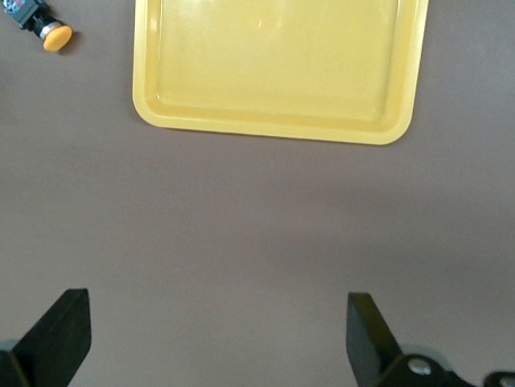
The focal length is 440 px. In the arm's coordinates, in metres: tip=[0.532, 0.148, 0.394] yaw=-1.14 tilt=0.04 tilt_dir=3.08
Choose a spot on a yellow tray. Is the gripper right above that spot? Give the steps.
Yellow tray: at (283, 16)
Going straight down, the gripper lands at: (245, 142)
Error right in the picture ≈ 0.048 m
Error up in the picture ≈ 0.153 m
Picture right, in the arm's axes = (cos(yaw), sin(yaw)) = (cos(-1.14), sin(-1.14)) = (0.418, -0.909)
Picture up, in the arm's axes = (-sin(yaw), cos(yaw)) = (0.909, 0.418)
Move = error right × picture right + error up × picture up = 0.048 × (0.418, -0.909) + 0.153 × (0.909, 0.418) = (0.159, 0.020) m
New position = tip + move = (0.532, 0.148) + (0.159, 0.020) = (0.691, 0.168) m
Length of the move = √(0.159² + 0.020²) = 0.160 m
Lined up (within 0.02 m)? 0.160 ≥ 0.02, so no
